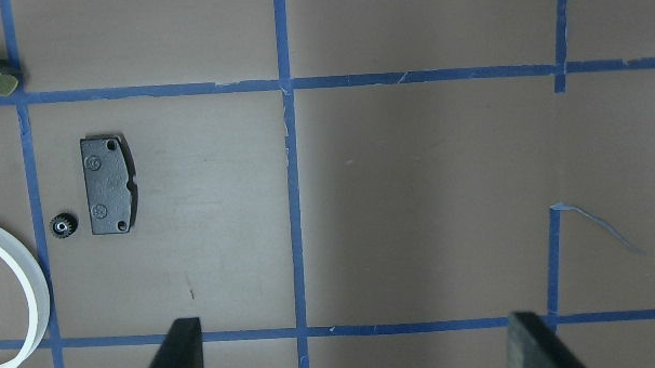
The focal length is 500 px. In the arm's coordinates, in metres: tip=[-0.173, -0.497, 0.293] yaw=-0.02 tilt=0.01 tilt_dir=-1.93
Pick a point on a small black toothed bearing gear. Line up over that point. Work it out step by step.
Small black toothed bearing gear: pixel (63, 225)
Spot straight below the gripper: (329, 169)
Gap right in the image: about -0.247 m
Gap up in the image: about -0.046 m
Image right, in the arm's axes = (cos(yaw), sin(yaw)) = (cos(-0.02), sin(-0.02)) = (1.000, -0.020)
Image up, in the arm's axes = (-sin(yaw), cos(yaw)) = (0.020, 1.000)
Move = gap right * image right + gap up * image up = -0.247 * (1.000, -0.020) + (-0.046) * (0.020, 1.000) = (-0.248, -0.041) m
Goal = tip + move = (-0.173, -0.497) + (-0.248, -0.041) = (-0.421, -0.538) m
Distance to move = sqrt((-0.248)^2 + (-0.041)^2) = 0.251 m
Lined up already (within 0.02 m)? 0.251 >= 0.02, so no
